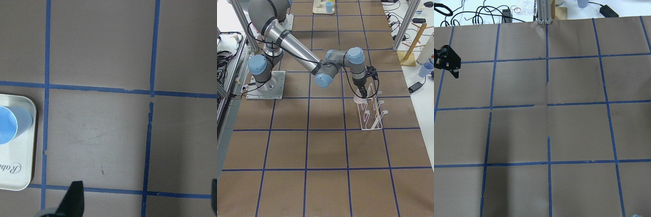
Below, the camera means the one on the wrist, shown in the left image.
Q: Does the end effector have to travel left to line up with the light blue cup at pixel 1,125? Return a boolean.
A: true
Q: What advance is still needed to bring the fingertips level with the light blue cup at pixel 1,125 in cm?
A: 29.8
